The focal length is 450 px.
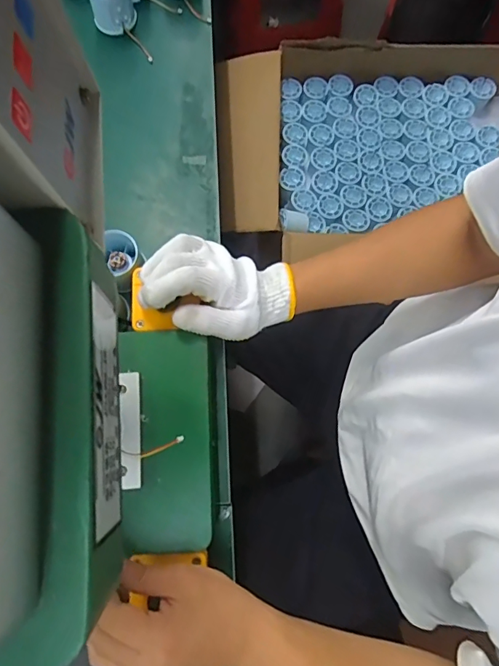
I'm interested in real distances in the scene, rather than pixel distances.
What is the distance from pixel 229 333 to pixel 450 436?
20.6cm

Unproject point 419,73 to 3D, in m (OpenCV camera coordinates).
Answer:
(0.394, -0.603, 1.032)

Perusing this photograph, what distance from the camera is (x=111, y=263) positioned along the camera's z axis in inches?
18.73

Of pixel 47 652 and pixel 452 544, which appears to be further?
pixel 452 544

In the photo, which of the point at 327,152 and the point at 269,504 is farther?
the point at 327,152

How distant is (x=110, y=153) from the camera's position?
0.53 meters

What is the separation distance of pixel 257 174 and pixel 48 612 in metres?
0.88

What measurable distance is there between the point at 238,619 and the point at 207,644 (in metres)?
0.03

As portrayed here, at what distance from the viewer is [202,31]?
586mm

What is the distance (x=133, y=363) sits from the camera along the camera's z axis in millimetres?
424

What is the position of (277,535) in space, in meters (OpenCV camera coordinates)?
(0.036, 0.265, 0.607)

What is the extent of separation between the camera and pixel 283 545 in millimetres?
604

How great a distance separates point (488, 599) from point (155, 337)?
1.030 ft

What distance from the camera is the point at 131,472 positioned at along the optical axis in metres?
0.39

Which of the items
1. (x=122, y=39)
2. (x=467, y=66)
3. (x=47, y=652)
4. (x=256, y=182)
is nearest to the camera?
(x=47, y=652)

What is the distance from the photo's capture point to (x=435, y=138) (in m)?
1.00

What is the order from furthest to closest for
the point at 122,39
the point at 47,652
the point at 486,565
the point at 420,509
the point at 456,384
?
the point at 122,39, the point at 420,509, the point at 456,384, the point at 486,565, the point at 47,652

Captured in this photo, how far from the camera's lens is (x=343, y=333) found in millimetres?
628

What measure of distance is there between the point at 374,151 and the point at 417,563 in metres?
0.81

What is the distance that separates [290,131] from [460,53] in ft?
1.30

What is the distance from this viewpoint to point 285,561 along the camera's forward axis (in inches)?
23.63

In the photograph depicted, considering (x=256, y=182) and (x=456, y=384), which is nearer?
(x=456, y=384)

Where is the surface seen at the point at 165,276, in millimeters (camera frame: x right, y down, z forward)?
(-75, -50, 395)
